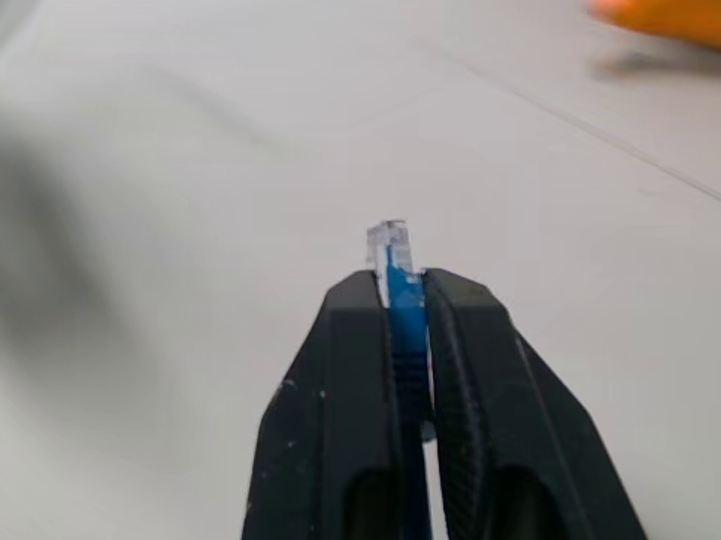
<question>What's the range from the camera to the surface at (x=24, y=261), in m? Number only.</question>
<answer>0.238</answer>
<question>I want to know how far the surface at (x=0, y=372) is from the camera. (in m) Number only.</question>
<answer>0.208</answer>
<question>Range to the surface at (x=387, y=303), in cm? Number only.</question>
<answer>9.2</answer>
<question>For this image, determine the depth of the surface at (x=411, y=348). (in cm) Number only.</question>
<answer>8.9</answer>
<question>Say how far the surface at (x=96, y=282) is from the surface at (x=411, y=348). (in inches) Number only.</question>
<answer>7.1</answer>
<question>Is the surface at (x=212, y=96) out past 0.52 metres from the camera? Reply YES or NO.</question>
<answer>NO.</answer>
